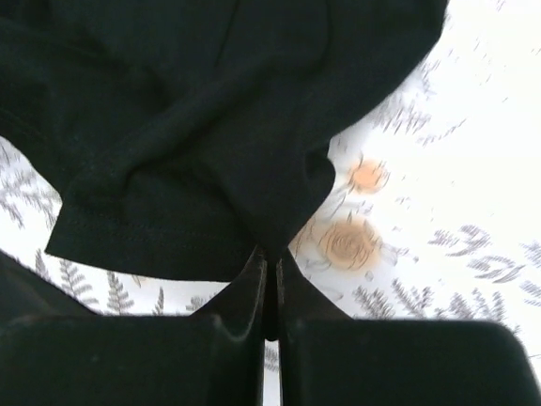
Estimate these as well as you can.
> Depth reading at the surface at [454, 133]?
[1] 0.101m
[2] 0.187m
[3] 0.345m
2
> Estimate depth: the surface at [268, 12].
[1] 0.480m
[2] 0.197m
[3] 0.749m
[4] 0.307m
2
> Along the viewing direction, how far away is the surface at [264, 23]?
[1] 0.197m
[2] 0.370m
1
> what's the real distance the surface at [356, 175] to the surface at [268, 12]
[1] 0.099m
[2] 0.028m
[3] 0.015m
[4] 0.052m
1
